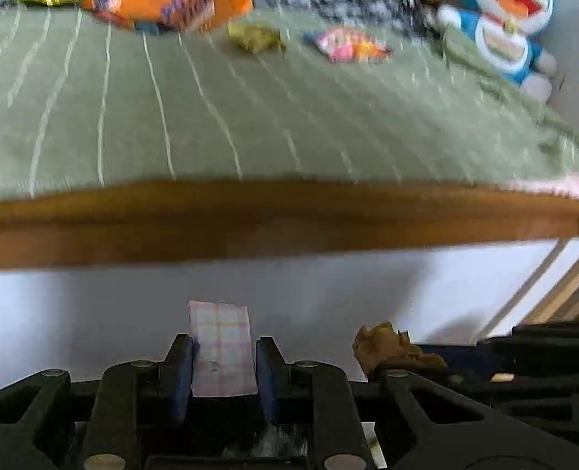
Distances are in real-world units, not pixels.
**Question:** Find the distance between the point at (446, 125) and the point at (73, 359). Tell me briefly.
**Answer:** roughly 35.7 centimeters

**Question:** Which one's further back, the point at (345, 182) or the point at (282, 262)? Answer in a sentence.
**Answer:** The point at (282, 262) is the more distant one.

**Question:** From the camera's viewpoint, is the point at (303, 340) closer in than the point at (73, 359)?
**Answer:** No

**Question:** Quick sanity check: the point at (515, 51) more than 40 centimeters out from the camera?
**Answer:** Yes

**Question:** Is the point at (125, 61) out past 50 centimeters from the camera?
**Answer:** No

